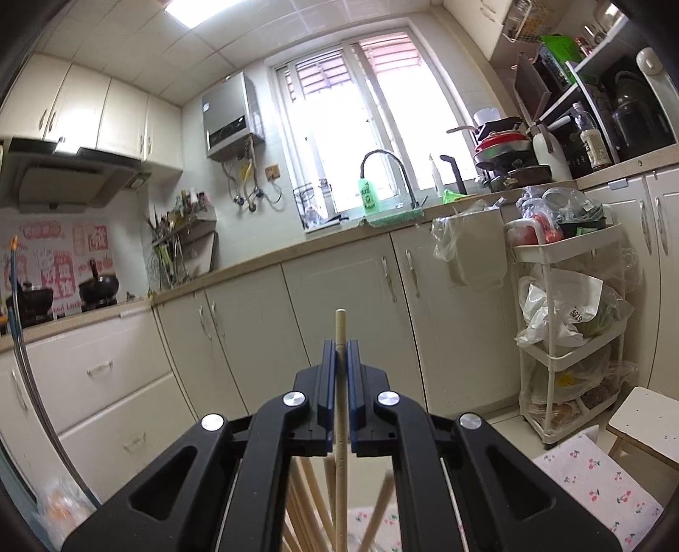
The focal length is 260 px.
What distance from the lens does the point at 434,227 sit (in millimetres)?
696

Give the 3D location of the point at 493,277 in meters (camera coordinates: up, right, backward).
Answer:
(0.020, 0.406, -0.615)

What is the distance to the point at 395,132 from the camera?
1.33 meters

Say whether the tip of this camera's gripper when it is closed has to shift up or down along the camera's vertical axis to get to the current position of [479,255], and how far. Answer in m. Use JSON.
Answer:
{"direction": "up", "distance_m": 0.111}

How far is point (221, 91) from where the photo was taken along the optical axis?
47.99 inches

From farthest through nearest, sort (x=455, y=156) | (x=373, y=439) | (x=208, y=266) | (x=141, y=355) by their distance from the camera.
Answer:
(x=208, y=266) → (x=455, y=156) → (x=141, y=355) → (x=373, y=439)

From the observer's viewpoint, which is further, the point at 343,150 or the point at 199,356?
the point at 343,150

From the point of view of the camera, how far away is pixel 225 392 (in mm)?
1010

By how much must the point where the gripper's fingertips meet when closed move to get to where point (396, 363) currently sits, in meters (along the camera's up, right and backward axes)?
(-0.224, 0.181, -0.698)

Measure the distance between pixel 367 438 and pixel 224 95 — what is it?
1.87 meters

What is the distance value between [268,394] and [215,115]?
1.61 metres

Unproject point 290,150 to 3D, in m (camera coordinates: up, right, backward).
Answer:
(0.811, -0.312, -1.415)

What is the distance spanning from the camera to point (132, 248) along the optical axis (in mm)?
1413

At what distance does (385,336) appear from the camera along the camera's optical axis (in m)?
0.82

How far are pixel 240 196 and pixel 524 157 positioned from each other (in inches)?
60.01

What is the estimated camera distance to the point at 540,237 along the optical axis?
458mm

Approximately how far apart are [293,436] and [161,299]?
4.142 feet

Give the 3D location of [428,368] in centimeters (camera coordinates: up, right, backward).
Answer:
(-27.9, 29.1, -80.6)

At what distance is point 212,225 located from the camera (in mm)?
1496

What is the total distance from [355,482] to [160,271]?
5.488 ft

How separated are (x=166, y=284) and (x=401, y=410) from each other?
183.0 cm

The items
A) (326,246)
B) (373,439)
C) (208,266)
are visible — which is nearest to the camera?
(373,439)

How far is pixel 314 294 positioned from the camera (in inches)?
33.64

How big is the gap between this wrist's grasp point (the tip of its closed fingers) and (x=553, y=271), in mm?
643

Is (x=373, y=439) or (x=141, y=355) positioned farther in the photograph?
(x=141, y=355)

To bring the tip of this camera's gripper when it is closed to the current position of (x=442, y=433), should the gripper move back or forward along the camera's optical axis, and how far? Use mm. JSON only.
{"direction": "back", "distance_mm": 59}

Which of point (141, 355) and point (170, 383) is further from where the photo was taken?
point (170, 383)
